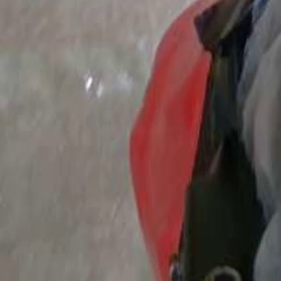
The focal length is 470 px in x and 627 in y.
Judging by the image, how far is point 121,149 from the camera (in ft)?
1.507

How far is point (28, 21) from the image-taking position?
0.447 m

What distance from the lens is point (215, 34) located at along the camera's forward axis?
6.68 inches

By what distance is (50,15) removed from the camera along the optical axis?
0.458 meters

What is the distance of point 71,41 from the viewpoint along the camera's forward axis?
0.462 meters

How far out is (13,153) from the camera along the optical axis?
0.412 metres

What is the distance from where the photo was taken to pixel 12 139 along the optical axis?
0.414m

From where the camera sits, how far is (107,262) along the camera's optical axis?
0.424m

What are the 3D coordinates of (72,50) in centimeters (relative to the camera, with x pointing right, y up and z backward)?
(-6.2, 6.4, -46.0)

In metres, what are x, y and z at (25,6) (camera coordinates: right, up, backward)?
(-0.103, 0.092, -0.450)

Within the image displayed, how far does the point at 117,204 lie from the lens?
44.2cm

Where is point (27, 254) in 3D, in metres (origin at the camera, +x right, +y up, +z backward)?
(-0.091, -0.071, -0.396)
